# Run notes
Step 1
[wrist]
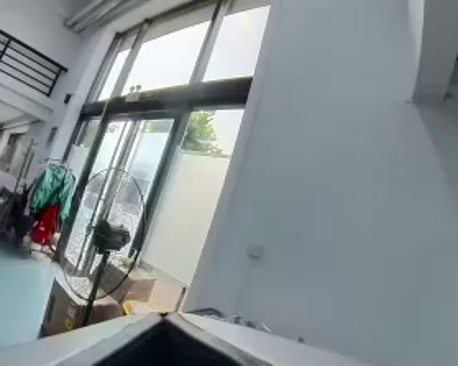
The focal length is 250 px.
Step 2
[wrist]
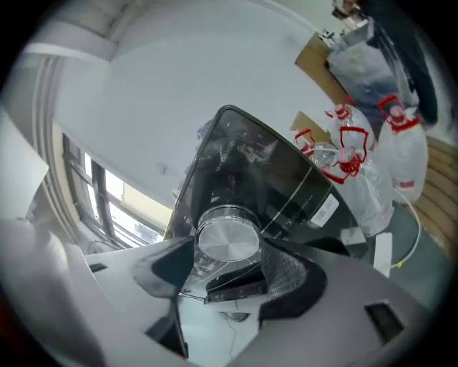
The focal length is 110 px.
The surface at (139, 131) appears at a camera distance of 0.70 m.
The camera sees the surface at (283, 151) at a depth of 0.08 m.
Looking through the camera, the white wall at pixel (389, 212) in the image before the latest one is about 1.32 m away.
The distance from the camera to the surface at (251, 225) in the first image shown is 1.64 m.
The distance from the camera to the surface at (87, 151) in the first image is 3.30 m.
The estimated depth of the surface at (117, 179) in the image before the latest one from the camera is 2.84 m.
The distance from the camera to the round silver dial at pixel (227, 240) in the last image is 0.09 m.
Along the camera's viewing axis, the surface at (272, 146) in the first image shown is 1.76 m out.
